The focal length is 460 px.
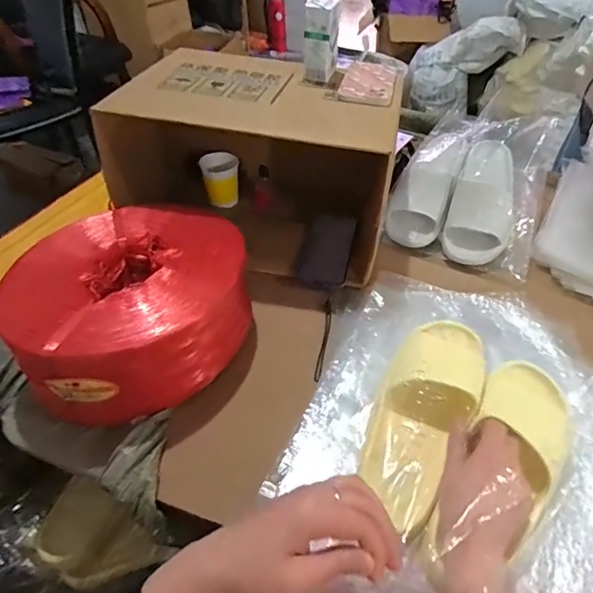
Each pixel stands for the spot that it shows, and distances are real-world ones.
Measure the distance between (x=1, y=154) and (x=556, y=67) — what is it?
265.8 centimetres

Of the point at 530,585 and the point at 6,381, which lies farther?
the point at 6,381

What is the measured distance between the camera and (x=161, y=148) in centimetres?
85.3

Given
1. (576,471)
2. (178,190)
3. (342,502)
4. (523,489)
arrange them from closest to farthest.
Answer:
(342,502)
(523,489)
(576,471)
(178,190)

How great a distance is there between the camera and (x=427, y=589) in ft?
1.435

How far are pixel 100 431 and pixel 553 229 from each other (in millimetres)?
789

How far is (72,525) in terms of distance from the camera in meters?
0.674

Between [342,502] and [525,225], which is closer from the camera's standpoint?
[342,502]

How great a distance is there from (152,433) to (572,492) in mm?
472

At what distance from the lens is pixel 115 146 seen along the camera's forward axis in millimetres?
786

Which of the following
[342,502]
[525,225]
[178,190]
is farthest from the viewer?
[178,190]

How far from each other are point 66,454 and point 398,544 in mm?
392

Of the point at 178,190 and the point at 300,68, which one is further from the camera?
the point at 178,190

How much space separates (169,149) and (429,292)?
531 millimetres

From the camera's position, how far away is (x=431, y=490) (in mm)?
452

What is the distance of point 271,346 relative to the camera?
730 mm

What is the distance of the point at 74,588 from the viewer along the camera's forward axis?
2.152 feet

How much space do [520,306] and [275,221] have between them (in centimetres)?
45.0

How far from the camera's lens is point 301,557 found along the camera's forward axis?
340 mm

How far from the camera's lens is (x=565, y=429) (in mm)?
487

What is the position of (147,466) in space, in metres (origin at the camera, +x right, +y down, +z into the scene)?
(-0.157, 0.181, 0.538)

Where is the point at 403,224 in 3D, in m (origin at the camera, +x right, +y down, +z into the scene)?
(0.198, -0.134, 0.826)

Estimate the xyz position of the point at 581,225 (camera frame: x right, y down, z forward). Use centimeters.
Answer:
(55.4, -13.9, 83.1)
